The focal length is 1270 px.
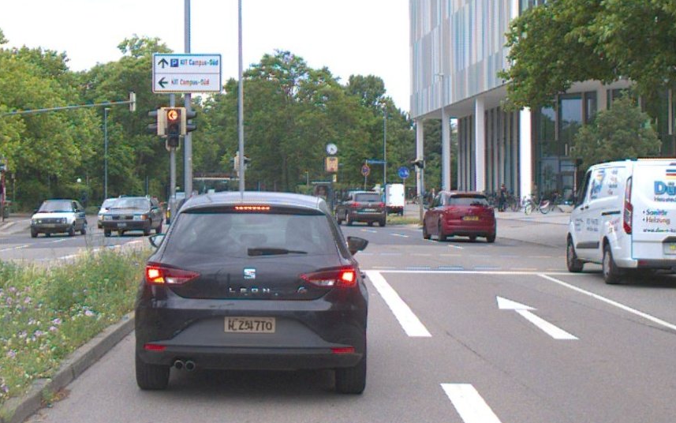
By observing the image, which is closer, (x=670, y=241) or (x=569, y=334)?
(x=569, y=334)

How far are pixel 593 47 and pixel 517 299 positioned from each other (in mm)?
17074

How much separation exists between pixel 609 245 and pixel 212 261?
45.5ft

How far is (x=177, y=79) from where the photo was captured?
3212 cm

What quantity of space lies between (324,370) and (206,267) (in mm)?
1045

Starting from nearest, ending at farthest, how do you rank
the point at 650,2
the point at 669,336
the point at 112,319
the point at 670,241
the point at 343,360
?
the point at 343,360
the point at 112,319
the point at 669,336
the point at 670,241
the point at 650,2

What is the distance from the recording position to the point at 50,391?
342 inches

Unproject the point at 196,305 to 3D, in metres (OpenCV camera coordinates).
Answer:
(-0.97, 0.62, 8.71)

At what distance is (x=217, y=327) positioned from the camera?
8.21 metres

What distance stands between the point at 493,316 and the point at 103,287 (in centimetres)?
468

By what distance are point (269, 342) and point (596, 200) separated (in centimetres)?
1461

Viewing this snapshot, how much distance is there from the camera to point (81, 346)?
10.8 metres

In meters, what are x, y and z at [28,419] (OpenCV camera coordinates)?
(-1.99, 1.27, 8.11)

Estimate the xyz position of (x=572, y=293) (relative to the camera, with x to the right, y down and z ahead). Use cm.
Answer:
(343, 114, 1893)

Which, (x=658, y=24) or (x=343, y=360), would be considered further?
(x=658, y=24)

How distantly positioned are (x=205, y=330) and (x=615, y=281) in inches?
526

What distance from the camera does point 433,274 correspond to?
2264cm

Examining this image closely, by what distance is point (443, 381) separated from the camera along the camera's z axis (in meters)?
10.3

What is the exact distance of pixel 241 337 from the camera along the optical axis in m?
8.54

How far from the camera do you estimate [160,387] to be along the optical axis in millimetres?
8977

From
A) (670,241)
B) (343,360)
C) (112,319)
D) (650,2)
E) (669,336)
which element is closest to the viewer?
(343,360)

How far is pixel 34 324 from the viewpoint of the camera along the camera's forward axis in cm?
1106

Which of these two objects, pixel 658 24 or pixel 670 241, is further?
pixel 658 24
